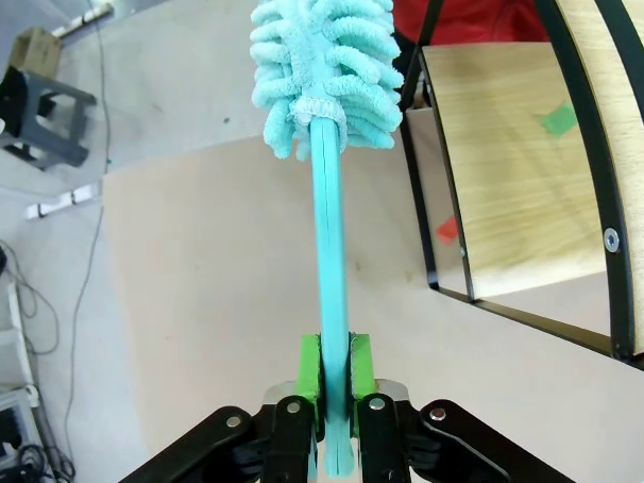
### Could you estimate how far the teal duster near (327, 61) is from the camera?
~13.3 cm

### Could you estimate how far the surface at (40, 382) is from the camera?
~138.6 cm

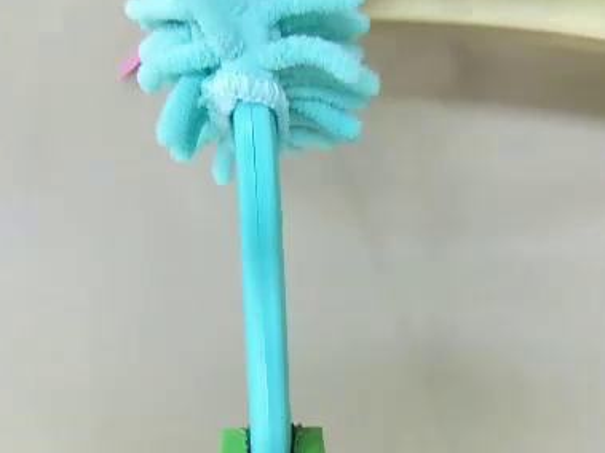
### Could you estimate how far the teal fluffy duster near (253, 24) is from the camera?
~13.1 cm

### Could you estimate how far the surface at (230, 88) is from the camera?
~12.6 cm

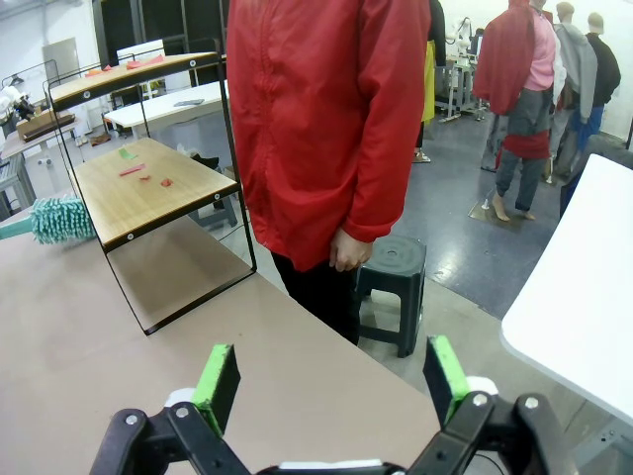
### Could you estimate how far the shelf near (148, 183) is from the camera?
~51.0 cm

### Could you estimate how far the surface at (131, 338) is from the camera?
~46.4 cm

